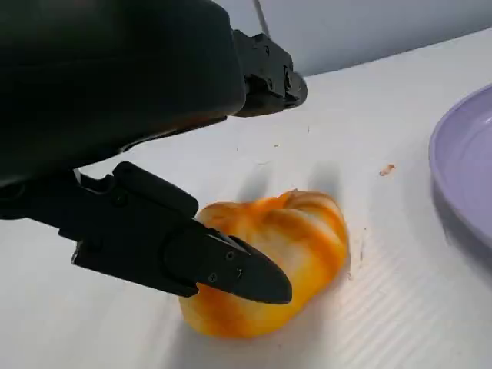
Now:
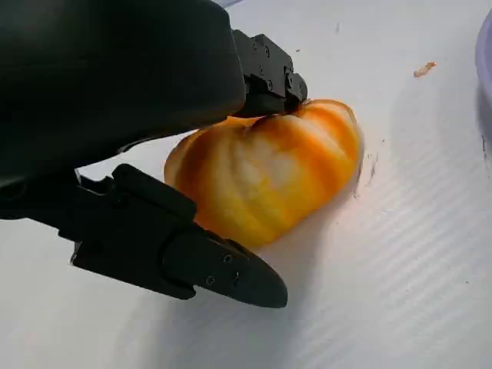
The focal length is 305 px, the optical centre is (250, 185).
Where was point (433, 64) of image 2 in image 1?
[393, 166]
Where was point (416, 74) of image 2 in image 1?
[381, 173]
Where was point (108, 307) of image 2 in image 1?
out of view
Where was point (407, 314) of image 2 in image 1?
out of view
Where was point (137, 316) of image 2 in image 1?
out of view
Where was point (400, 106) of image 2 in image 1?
[374, 199]
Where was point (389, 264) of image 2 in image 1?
[389, 342]
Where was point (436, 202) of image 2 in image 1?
[418, 284]
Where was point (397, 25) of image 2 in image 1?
[360, 131]
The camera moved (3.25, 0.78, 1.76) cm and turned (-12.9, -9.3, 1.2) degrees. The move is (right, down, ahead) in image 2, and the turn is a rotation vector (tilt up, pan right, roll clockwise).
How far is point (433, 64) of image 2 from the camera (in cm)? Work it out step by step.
Match in image 1: (393, 166)
Lens distortion: small
Without the rotation = (393, 166) rotated by (12.9, 9.3, -1.2) degrees = (466, 85)
Shift in x = 466 − 433 = 33 px
Pixels from centre = 466 − 250 = 216 px
Depth = (focal length × move right − pixels from centre × move ahead) / shift = (305 × 3.25 − 216 × 1.76) / 33 = (991.25 − 380.16) / 33 = 611.09 / 33 = 18.5 cm
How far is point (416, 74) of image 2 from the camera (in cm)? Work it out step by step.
Match in image 1: (381, 173)
Lens distortion: small
Without the rotation = (381, 173) rotated by (12.9, 9.3, -1.2) degrees = (450, 94)
Shift in x = 450 − 416 = 34 px
Pixels from centre = 450 − 250 = 200 px
Depth = (focal length × move right − pixels from centre × move ahead) / shift = (305 × 3.25 − 200 × 1.76) / 34 = (991.25 − 352) / 34 = 639.25 / 34 = 18.8 cm
